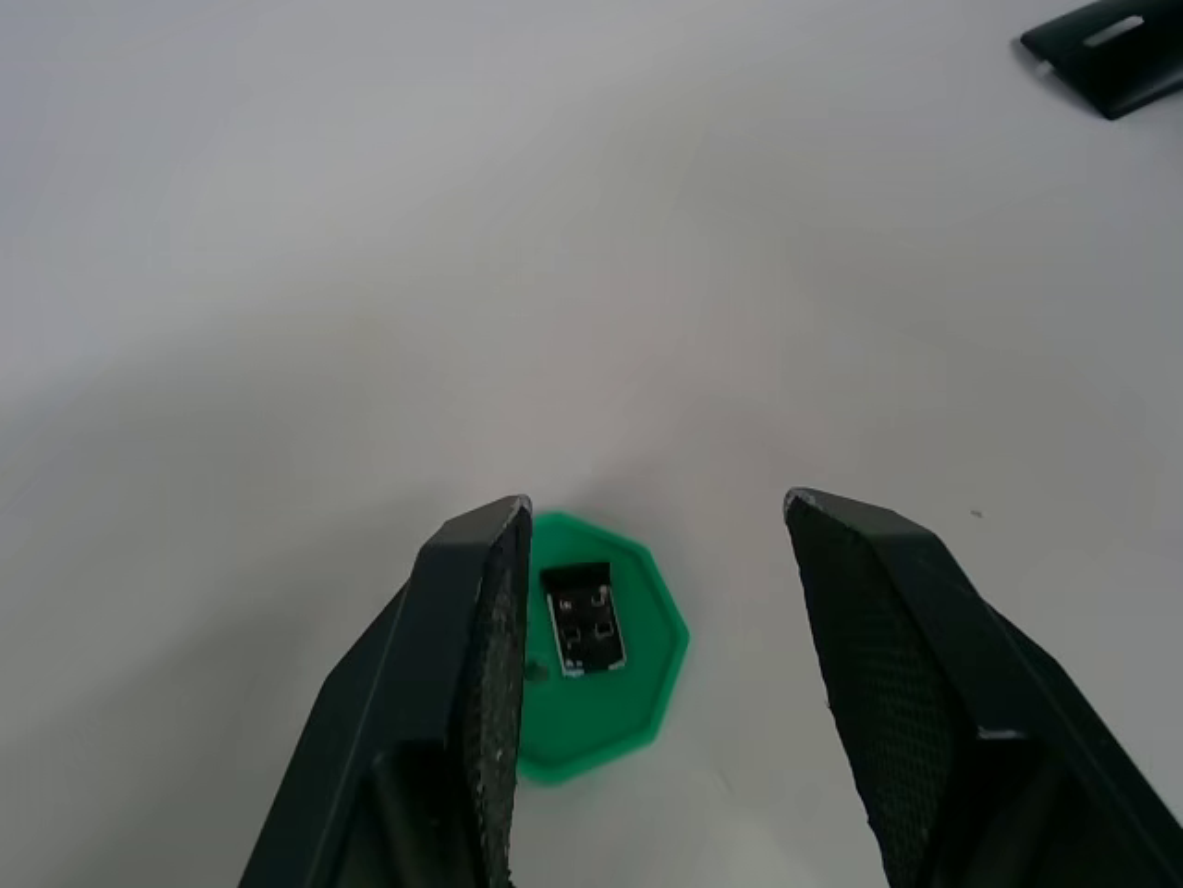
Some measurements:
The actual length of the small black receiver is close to two centimetres.
